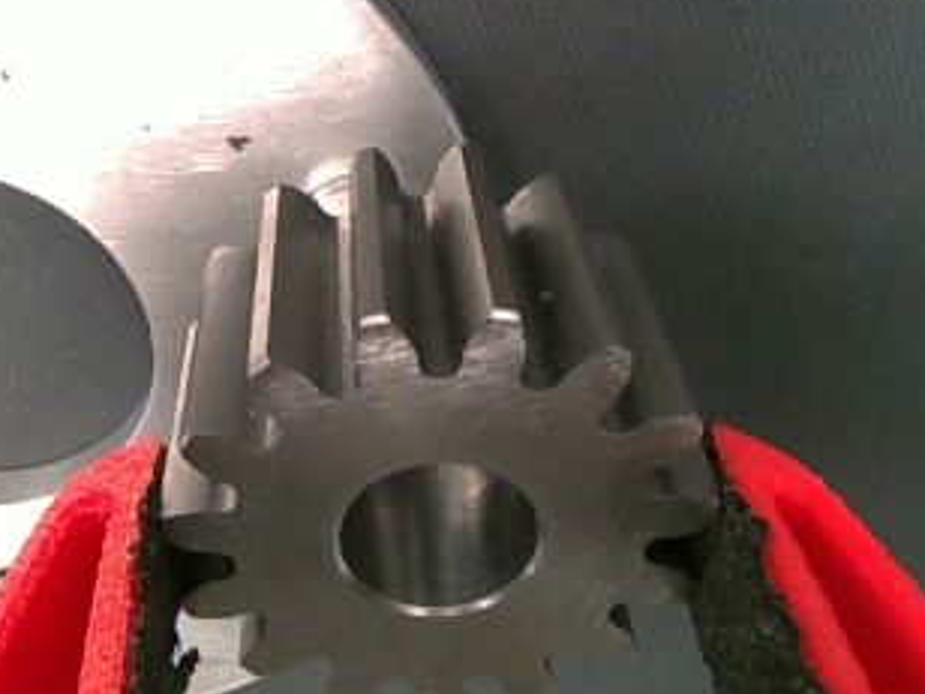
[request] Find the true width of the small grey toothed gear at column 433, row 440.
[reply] 3.8 cm wide.
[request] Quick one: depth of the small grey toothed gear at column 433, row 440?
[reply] Maybe 8.1 cm.
